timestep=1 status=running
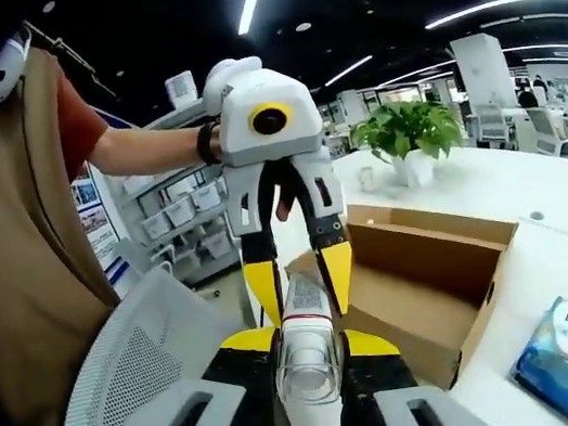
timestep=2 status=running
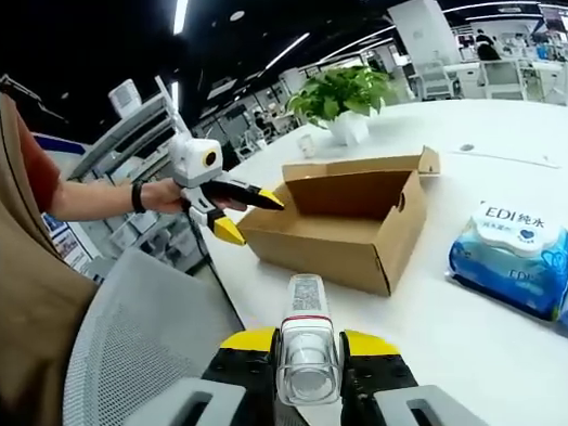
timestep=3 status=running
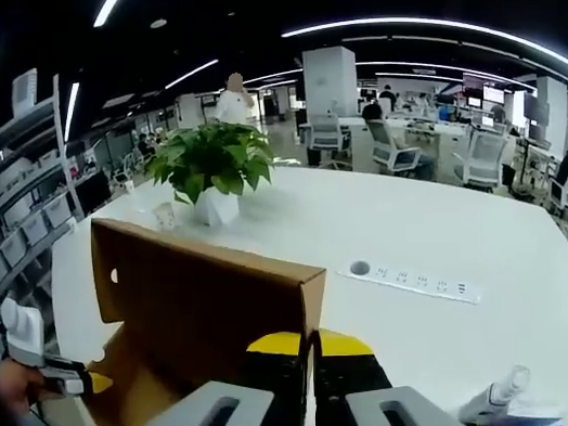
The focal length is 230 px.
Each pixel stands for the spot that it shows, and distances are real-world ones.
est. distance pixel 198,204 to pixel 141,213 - 0.48 meters
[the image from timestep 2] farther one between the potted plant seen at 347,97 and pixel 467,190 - the potted plant seen at 347,97
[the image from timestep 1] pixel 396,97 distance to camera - 4.89 meters
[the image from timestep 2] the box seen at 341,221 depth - 0.42 meters
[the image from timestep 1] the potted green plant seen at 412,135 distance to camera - 0.59 meters
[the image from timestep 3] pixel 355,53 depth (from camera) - 4.66 meters
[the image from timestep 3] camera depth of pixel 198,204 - 0.67 meters
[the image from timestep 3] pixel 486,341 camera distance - 0.21 meters
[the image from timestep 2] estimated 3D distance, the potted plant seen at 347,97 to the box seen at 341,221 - 0.49 meters
